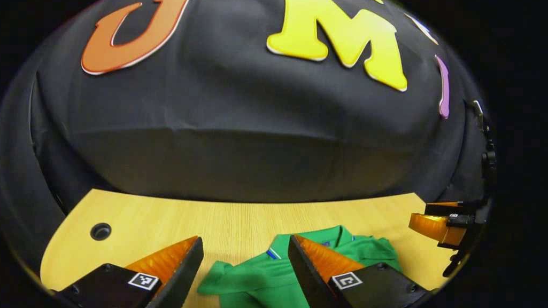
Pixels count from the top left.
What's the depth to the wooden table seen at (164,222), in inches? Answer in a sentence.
In camera coordinates, the wooden table seen at (164,222) has a depth of 9.5 inches.
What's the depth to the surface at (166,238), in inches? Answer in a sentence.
In camera coordinates, the surface at (166,238) has a depth of 8.3 inches.
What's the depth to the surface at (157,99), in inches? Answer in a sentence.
In camera coordinates, the surface at (157,99) has a depth of 8.9 inches.
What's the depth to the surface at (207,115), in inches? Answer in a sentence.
In camera coordinates, the surface at (207,115) has a depth of 10.1 inches.
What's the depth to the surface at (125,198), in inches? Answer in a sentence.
In camera coordinates, the surface at (125,198) has a depth of 10.4 inches.
